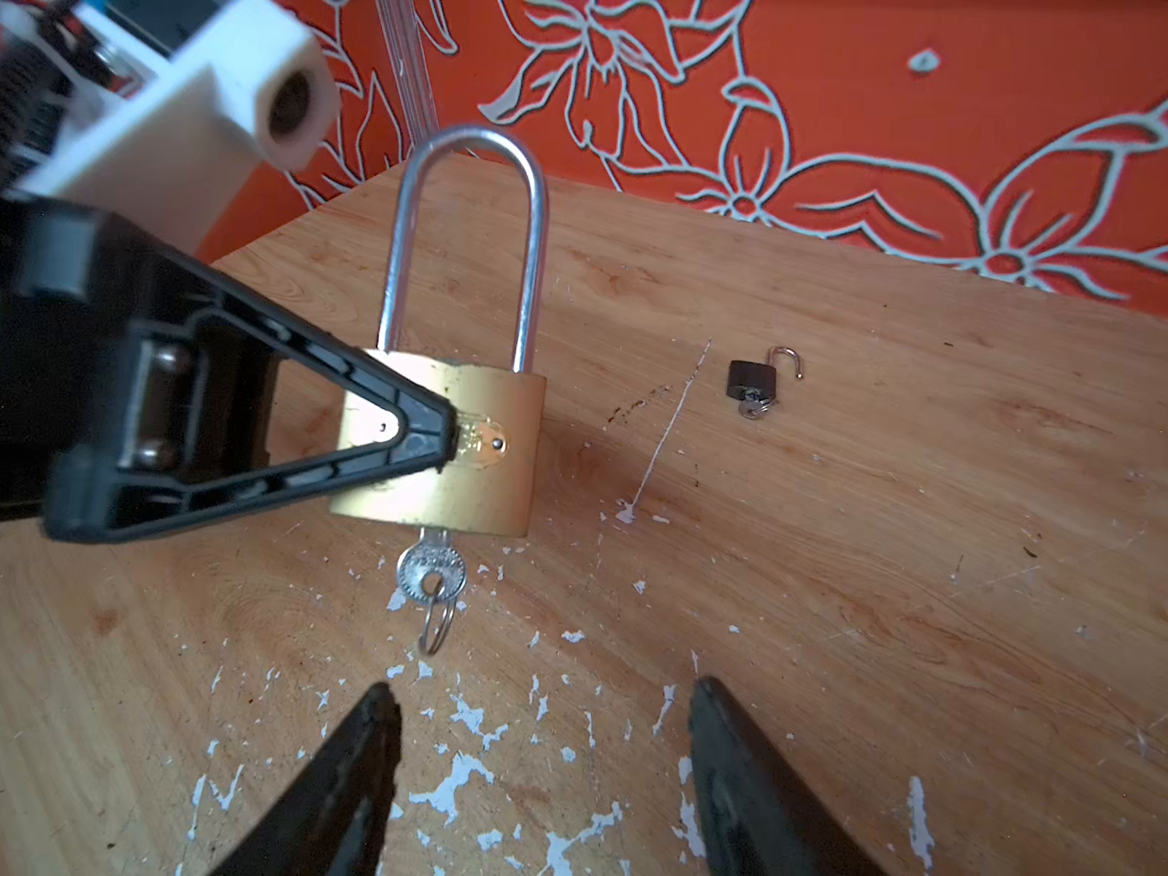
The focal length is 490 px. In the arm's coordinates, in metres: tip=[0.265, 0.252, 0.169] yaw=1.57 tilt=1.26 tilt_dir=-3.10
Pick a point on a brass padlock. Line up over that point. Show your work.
Brass padlock: at (498, 469)
Going straight down, the gripper lands at: (583, 834)
Error right in the picture ≈ -0.012 m
Error up in the picture ≈ 0.059 m
Picture right, in the arm's axes = (cos(yaw), sin(yaw)) = (cos(1.57), sin(1.57)) = (0.001, 1.000)
Picture up, in the arm's axes = (-sin(yaw), cos(yaw)) = (-1.000, 0.001)
Move = error right × picture right + error up × picture up = -0.012 × (0.001, 1.000) + 0.059 × (-1.000, 0.001) = (-0.059, -0.012) m
New position = tip + move = (0.265, 0.252) + (-0.059, -0.012) = (0.206, 0.240) m
Length of the move = √((-0.059)² + (-0.012)²) = 0.060 m
Lined up before moving (within 0.02 m)? 0.060 ≥ 0.02, so no
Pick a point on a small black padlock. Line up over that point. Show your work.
Small black padlock: at (750, 377)
Going straight down, the gripper lands at: (583, 834)
Error right in the picture ≈ 0.135 m
Error up in the picture ≈ 0.238 m
Picture right, in the arm's axes = (cos(yaw), sin(yaw)) = (cos(1.57), sin(1.57)) = (0.001, 1.000)
Picture up, in the arm's axes = (-sin(yaw), cos(yaw)) = (-1.000, 0.001)
Move = error right × picture right + error up × picture up = 0.135 × (0.001, 1.000) + 0.238 × (-1.000, 0.001) = (-0.238, 0.135) m
New position = tip + move = (0.265, 0.252) + (-0.238, 0.135) = (0.027, 0.387) m
Length of the move = √((-0.238)² + 0.135²) = 0.274 m
Lined up before moving (within 0.02 m)? 0.274 ≥ 0.02, so no
